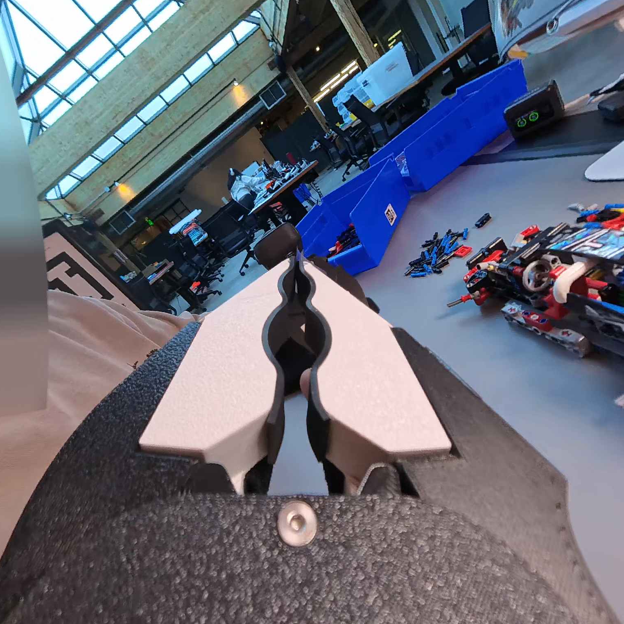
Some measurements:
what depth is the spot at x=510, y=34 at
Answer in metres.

0.363 metres

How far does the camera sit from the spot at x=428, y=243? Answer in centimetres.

49.3 centimetres

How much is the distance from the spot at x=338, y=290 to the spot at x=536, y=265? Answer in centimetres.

21.2 centimetres

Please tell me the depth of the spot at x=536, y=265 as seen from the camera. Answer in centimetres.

25.0 centimetres

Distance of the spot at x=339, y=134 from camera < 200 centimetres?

no

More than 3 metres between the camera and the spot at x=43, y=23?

yes

